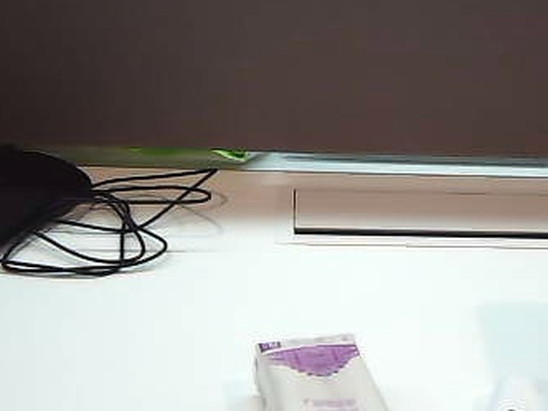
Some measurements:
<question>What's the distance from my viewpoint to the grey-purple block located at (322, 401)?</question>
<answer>34.5 cm</answer>
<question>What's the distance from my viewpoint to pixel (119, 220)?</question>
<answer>60.7 cm</answer>
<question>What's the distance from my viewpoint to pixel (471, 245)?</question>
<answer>56.6 cm</answer>
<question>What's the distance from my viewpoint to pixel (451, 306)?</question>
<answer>48.2 cm</answer>
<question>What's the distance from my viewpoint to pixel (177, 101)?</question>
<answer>66.4 cm</answer>
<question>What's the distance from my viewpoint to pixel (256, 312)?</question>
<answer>47.8 cm</answer>
